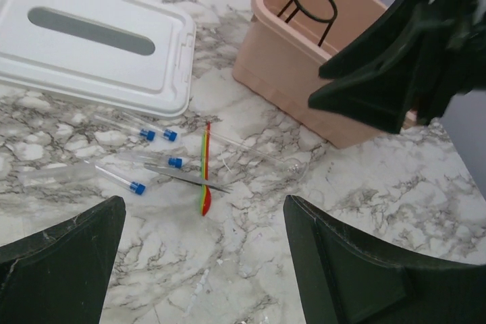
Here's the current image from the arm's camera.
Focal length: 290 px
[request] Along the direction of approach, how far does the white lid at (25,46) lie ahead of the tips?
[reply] About 27.9 centimetres along the axis.
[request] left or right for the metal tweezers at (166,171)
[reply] The answer is left.
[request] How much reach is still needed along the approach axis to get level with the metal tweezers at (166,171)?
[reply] Approximately 16.4 centimetres.
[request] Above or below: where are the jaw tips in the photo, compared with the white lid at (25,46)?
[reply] The jaw tips appear below the white lid at (25,46) in the photo.
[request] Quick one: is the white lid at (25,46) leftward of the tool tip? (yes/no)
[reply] Yes.
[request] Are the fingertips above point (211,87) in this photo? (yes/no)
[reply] No.
